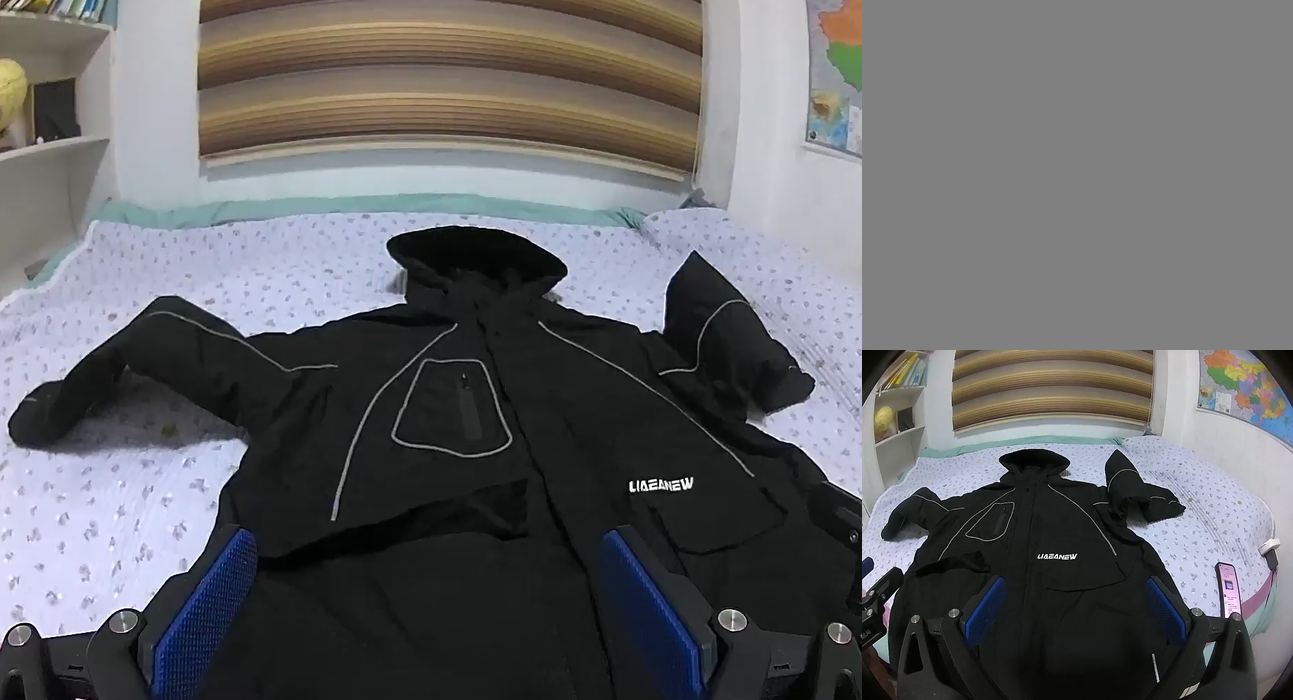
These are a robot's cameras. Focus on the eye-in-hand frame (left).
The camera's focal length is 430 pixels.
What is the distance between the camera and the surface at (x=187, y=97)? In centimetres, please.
88.0 cm
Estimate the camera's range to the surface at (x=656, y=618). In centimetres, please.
6.8 cm
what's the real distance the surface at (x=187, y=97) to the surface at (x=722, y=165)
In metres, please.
1.452 m
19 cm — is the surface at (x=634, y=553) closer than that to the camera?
yes
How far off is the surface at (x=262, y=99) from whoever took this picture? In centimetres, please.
92.0 cm
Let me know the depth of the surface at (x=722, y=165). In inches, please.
37.3 in
